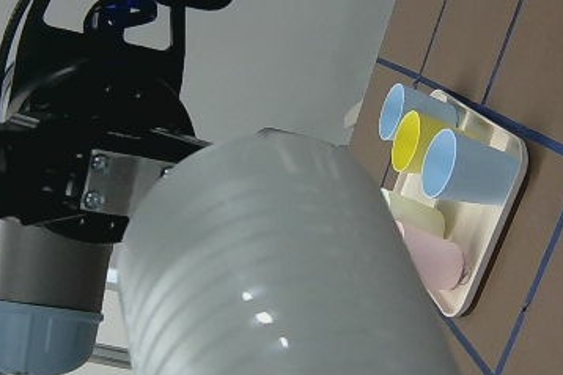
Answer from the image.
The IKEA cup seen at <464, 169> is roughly 2.5 inches across.
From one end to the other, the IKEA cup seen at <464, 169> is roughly 3.7 inches.
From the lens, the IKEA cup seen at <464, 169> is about 29.9 inches away.
